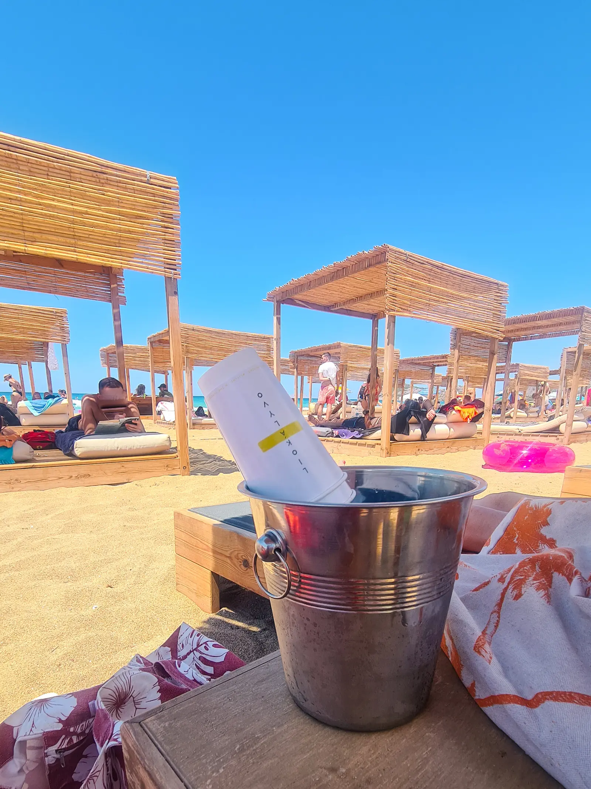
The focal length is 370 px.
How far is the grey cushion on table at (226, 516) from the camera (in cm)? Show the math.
Opposite edges: (188, 509), (255, 532)
True size: about 35.2 cm
Apparent size = sqrt((255 - 188)^2 + (532 - 509)^2) = 71 px
Depth = focal length * true size / apparent size = 370 * 35.2 / 71 = 183.4 cm
